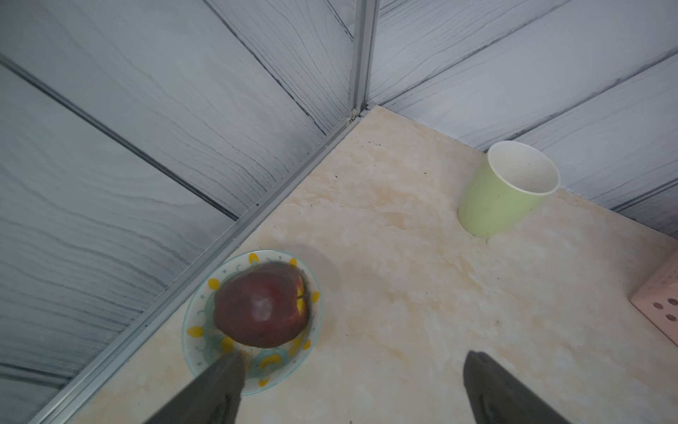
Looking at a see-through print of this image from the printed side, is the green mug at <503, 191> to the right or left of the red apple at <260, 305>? right
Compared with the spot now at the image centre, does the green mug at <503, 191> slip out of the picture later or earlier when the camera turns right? later
